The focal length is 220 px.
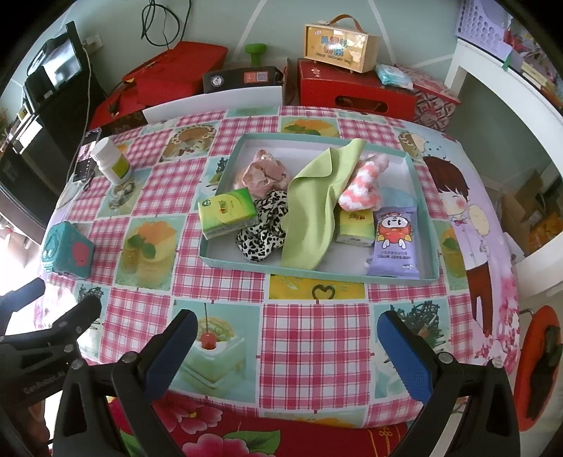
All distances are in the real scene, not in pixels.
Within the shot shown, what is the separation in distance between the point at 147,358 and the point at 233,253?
204 mm

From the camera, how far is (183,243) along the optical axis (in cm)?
27.5

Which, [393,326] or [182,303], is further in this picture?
[182,303]

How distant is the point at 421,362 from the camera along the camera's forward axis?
0.061 metres

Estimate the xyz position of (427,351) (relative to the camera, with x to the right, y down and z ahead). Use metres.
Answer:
(0.057, 0.041, 0.065)

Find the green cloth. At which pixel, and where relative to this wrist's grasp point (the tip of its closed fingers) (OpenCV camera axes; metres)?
(317, 204), offset (0.036, -0.087, 0.119)

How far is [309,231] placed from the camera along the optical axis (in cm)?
25.1

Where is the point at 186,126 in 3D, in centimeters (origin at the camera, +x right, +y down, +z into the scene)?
(-22.3, -27.4, 39.6)

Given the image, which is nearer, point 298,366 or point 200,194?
point 298,366

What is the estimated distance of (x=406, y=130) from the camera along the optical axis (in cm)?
38.0

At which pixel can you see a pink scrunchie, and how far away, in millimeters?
[264,172], 267 millimeters

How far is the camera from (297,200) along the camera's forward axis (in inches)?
10.17

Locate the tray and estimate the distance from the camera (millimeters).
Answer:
(428, 218), 250 millimeters

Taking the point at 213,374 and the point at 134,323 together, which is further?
the point at 134,323

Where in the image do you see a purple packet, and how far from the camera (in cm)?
[396,243], 22.9 cm

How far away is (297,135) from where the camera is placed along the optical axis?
32.2 centimetres

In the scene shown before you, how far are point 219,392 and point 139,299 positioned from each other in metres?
0.163

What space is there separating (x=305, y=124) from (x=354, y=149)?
0.209m

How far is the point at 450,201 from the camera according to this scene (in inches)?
11.48

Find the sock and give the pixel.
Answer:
(362, 186)

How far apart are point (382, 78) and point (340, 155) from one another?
0.444 m

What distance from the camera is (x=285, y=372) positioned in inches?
8.02
